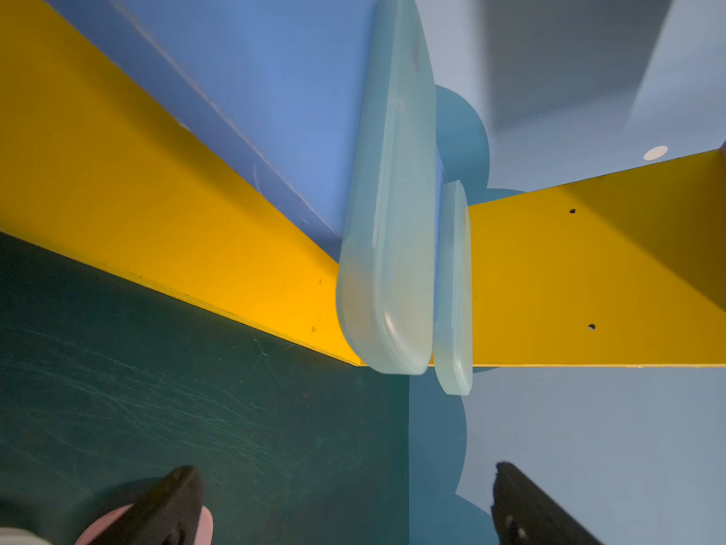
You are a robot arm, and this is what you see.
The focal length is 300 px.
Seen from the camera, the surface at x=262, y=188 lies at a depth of 100 mm.
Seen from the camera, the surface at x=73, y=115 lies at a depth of 156 mm.
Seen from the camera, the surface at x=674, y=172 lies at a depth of 339 mm.
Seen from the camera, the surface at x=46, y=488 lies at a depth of 130 mm.
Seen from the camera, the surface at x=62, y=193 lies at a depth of 148 mm.
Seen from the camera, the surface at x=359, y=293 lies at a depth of 113 mm.
